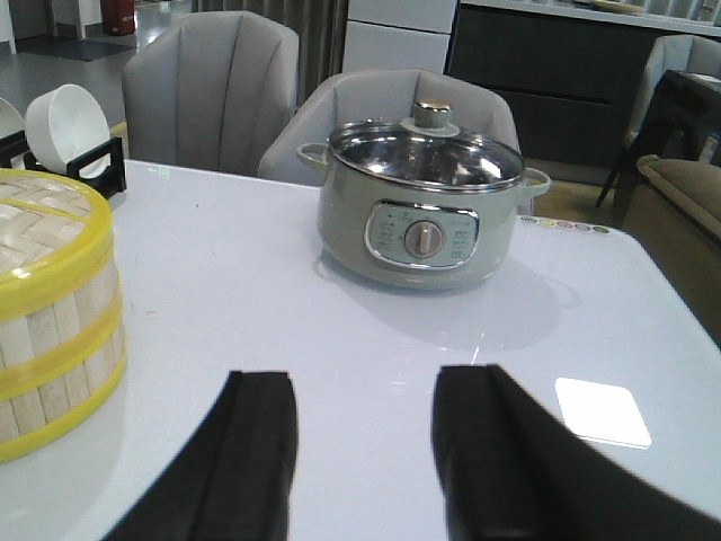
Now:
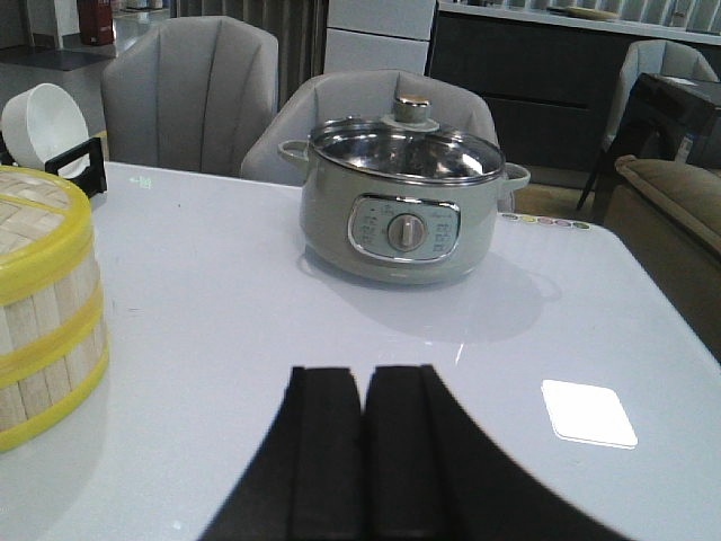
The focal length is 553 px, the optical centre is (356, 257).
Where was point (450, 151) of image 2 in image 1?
[469, 156]
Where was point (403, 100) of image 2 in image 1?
[424, 105]
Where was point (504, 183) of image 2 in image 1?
[524, 189]
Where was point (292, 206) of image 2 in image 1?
[309, 207]
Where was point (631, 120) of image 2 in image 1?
[655, 117]
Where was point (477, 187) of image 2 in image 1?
[496, 194]
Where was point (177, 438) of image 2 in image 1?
hidden
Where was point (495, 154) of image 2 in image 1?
[515, 160]
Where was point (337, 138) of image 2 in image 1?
[356, 140]
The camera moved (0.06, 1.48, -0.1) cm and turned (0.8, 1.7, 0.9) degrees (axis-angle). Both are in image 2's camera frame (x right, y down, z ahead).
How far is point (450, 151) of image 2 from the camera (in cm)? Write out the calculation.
In image 1: (469, 156)
Lens distortion: small
Corrected for the turn = (469, 156) rotated by (-0.8, -1.7, -0.9) degrees = (450, 163)
Disparity in y = 163 − 151 = 12 px
Pixels from centre = 163 − 257 = -94 px
Depth = (focal length × move down − pixels from centre × move ahead) / disparity = (553 × 1.48 − (-94) × (-0.1)) / 12 = (818.44 − 9.4) / 12 = 809.04 / 12 = 67.4 cm
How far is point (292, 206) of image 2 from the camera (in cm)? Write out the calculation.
In image 1: (309, 207)
Lens distortion: small
Corrected for the turn = (309, 207) rotated by (-0.8, -1.7, -0.9) degrees = (292, 216)
Disparity in y = 216 − 206 = 10 px
Pixels from centre = 216 − 257 = -41 px
Depth = (focal length × move down − pixels from centre × move ahead) / disparity = (553 × 1.48 − (-41) × (-0.1)) / 10 = (818.44 − 4.1) / 10 = 814.34 / 10 = 81.4 cm
